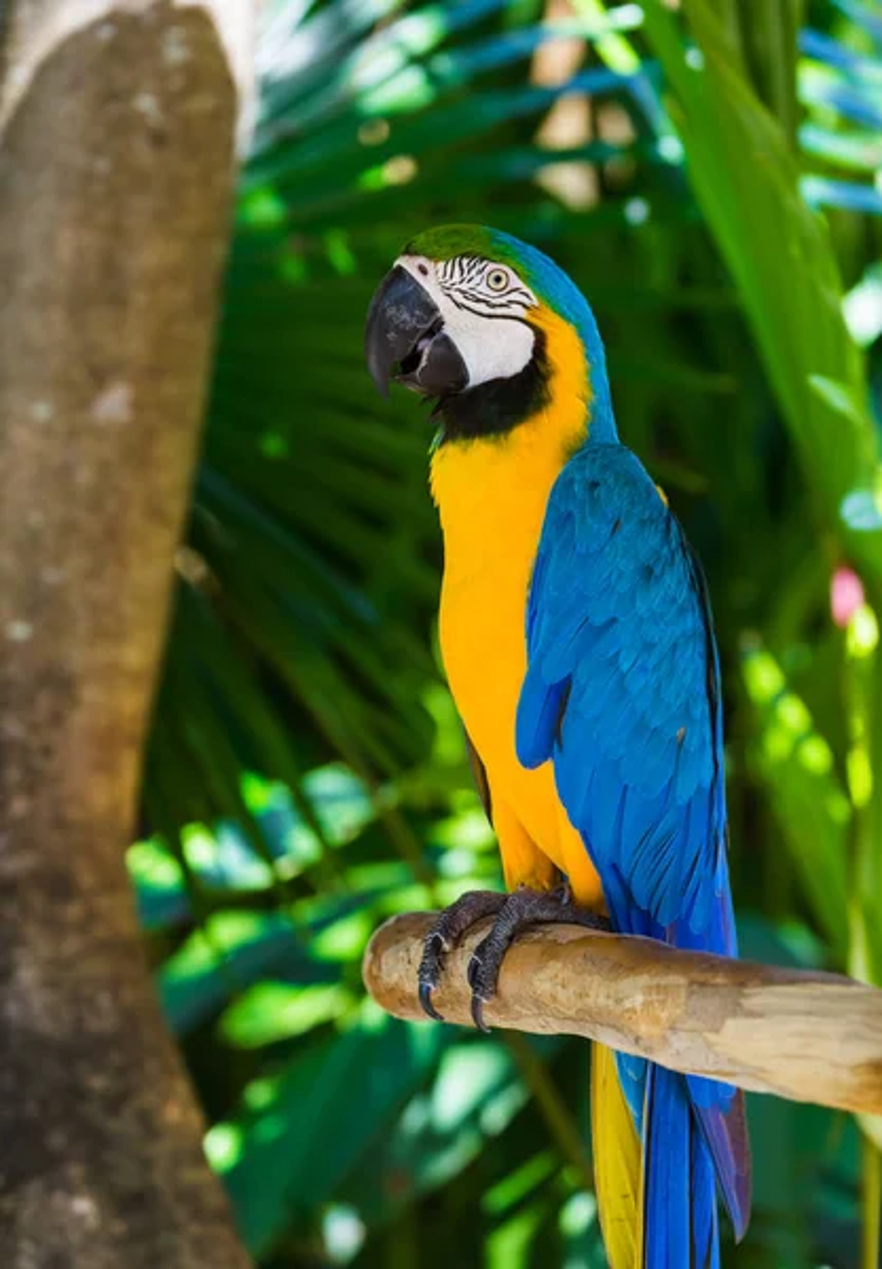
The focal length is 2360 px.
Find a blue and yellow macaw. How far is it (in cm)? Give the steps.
Location: (578, 690)
Opposite edges: (468, 225), (696, 1265)
Apparent span = sqrt((696 - 468)^2 + (1265 - 225)^2) = 1065 px
True span: about 52.0 cm
Distance from the camera = focal length * true span / apparent span = 2360 * 52.0 / 1065 = 115.2 cm
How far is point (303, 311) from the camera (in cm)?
156.0
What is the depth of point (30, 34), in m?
1.468
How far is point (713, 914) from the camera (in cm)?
116.9
